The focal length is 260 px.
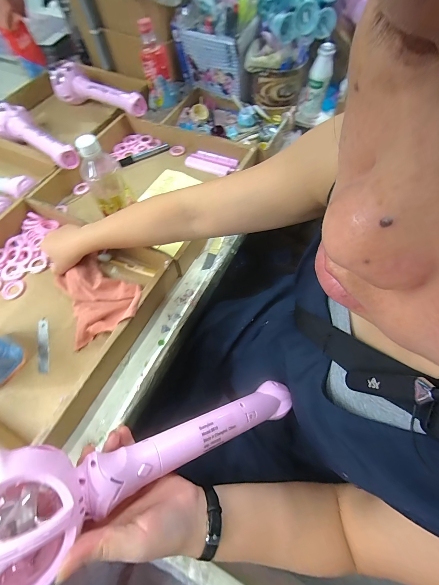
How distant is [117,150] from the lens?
2.224 ft

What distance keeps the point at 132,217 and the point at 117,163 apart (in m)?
0.34

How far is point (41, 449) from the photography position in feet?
0.72

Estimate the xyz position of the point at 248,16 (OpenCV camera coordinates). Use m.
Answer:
(0.065, -0.611, 0.585)

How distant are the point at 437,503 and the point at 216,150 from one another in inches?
26.88

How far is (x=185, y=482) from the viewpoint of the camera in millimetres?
268

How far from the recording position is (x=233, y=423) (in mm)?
311

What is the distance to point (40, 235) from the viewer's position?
536mm

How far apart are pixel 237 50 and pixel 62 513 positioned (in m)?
0.85

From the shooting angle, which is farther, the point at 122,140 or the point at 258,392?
the point at 122,140

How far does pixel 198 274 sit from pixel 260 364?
19.9 cm

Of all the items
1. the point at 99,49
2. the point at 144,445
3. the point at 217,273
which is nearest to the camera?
the point at 144,445

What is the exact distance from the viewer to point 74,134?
719 millimetres

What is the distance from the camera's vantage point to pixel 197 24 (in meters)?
0.63

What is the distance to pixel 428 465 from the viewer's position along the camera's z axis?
0.17 meters

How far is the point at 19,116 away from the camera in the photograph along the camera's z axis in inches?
25.79

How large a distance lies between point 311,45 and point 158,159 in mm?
460

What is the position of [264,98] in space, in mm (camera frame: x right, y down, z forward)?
(116, -497, 676)

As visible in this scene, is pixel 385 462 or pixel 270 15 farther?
pixel 270 15

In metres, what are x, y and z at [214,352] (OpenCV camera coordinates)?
(-0.009, 0.121, 0.531)

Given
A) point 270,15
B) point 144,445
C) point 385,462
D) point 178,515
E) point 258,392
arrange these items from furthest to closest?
point 270,15, point 258,392, point 144,445, point 178,515, point 385,462

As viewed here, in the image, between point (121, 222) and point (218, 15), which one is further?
point (218, 15)

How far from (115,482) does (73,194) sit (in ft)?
2.00
